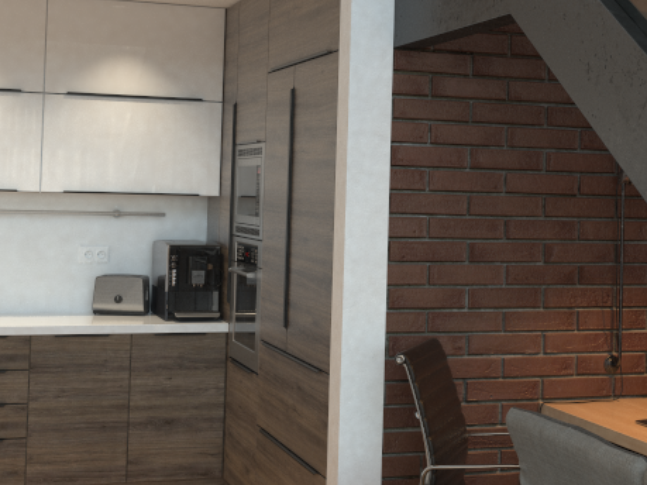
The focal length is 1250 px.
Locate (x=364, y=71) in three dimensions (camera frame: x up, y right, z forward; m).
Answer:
(0.59, 0.14, 4.31)

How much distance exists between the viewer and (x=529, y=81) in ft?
14.8

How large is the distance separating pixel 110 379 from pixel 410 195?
7.11 feet

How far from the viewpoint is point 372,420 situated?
14.4ft

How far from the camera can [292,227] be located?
4.98 m

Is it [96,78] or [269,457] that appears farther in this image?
[96,78]

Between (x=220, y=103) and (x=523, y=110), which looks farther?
(x=220, y=103)

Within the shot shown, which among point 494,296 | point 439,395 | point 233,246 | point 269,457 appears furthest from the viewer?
point 233,246

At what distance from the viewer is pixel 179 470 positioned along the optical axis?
605 cm

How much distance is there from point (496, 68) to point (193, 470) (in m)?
2.65

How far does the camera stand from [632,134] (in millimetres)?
2782

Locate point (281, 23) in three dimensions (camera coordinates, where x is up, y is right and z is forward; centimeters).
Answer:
(92, -18, 521)

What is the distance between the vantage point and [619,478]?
8.34 ft

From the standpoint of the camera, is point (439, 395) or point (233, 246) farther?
point (233, 246)

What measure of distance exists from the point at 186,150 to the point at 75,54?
2.32 ft

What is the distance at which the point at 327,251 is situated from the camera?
452cm

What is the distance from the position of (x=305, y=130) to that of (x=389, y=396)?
1.10 meters

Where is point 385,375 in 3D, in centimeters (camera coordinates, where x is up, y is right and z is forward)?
(-46, 22, 439)

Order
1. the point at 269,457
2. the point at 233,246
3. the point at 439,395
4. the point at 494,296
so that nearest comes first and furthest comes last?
the point at 439,395 → the point at 494,296 → the point at 269,457 → the point at 233,246

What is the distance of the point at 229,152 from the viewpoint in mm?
6139

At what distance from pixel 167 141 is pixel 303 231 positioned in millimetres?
1627

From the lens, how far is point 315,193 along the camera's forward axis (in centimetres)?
468

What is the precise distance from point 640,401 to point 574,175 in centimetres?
87
